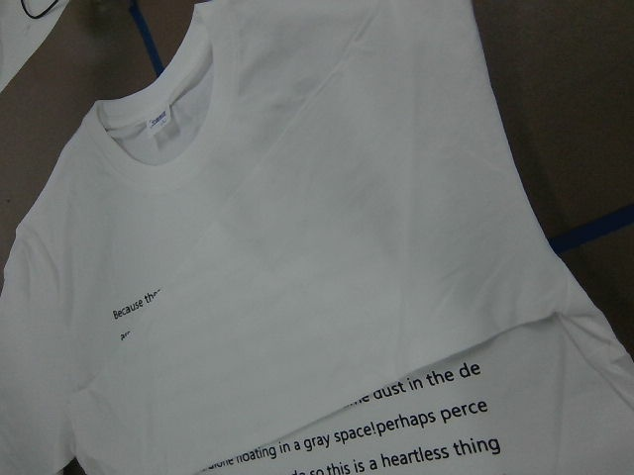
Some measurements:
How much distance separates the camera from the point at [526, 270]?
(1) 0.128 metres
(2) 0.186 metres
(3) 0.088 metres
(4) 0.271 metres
4
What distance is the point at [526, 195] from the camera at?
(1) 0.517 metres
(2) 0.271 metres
2
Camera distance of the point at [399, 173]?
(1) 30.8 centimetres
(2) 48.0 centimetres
1
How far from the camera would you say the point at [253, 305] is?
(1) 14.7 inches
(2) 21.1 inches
1
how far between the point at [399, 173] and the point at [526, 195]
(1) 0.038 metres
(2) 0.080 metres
2
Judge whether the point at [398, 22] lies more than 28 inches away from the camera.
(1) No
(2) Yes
1
